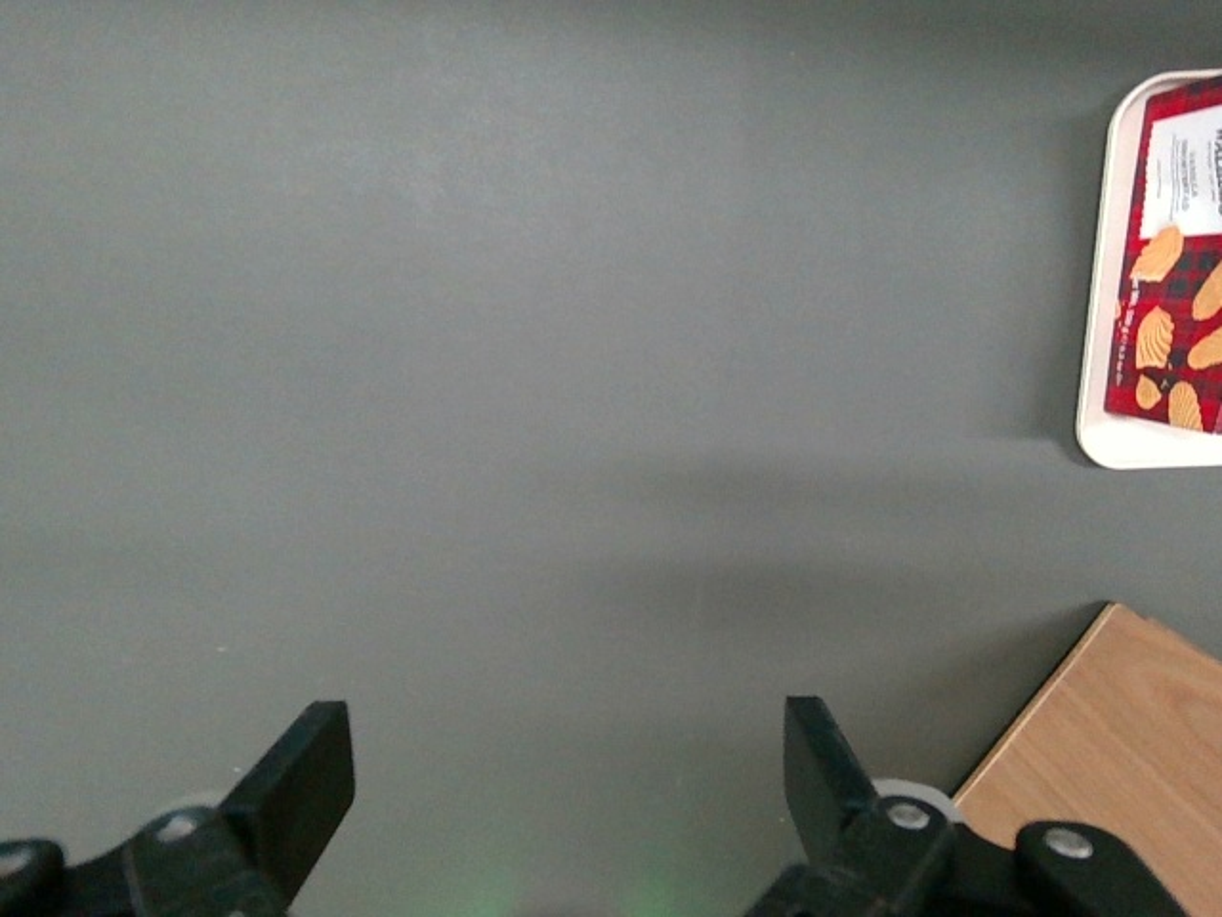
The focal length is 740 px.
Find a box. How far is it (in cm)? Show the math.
Position in the image: (1182, 287)
Edge pixels: (1148, 81), (1148, 467)
Size in the image = 467 - 81 = 386 px
Physical size ≈ 26.5 cm
Depth = focal length · physical size / size in the image = 740 · 26.5 / 386 = 50.8 cm
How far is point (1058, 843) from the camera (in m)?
0.095
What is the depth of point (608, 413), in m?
0.546
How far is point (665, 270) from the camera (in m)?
0.520
